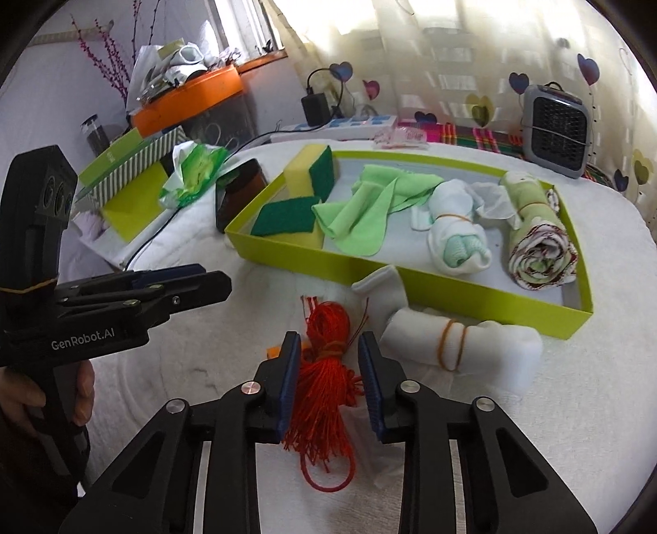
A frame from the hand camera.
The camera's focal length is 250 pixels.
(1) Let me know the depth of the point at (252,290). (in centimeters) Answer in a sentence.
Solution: The point at (252,290) sits 20.0 centimeters from the camera.
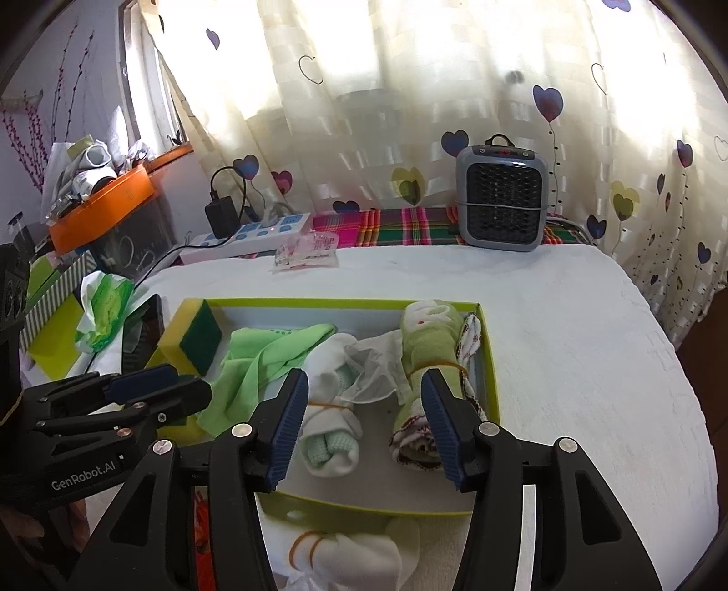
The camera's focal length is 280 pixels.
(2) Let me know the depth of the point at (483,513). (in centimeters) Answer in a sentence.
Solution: The point at (483,513) sits 4.5 centimeters from the camera.
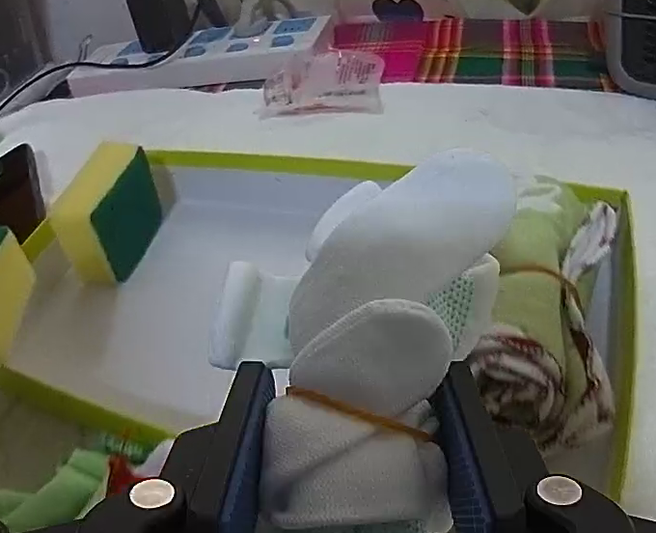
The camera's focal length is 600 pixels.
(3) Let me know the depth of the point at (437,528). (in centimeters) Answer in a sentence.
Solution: The point at (437,528) sits 10.0 centimeters from the camera.
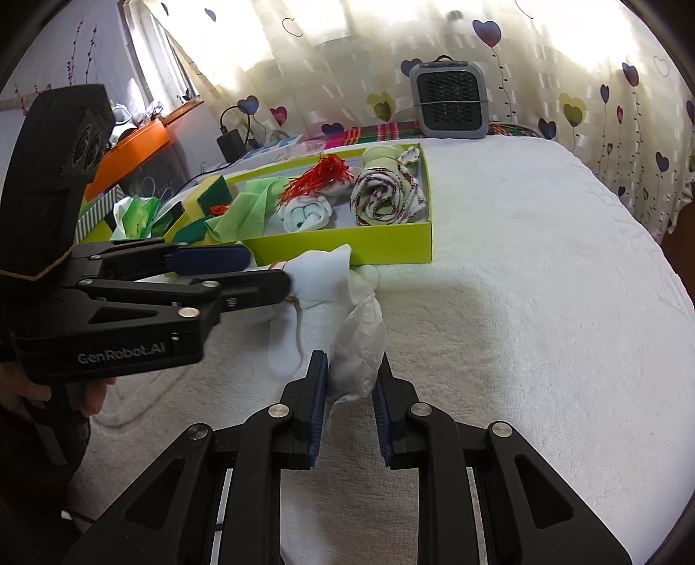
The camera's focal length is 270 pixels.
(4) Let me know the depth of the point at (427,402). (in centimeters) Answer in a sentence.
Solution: The point at (427,402) sits 11.6 centimeters from the camera.
